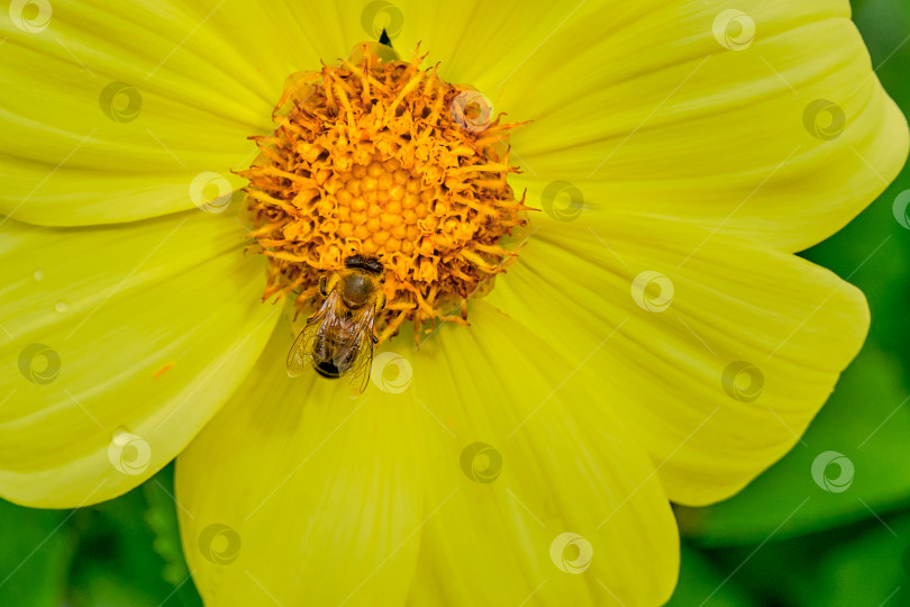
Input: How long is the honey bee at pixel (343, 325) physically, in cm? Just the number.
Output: 1.3
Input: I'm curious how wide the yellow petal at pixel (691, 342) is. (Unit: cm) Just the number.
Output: 2.2
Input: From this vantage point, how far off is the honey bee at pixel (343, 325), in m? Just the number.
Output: 0.135
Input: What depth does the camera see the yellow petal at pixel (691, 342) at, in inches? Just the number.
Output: 5.3
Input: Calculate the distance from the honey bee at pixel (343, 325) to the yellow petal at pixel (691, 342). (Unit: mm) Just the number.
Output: 35
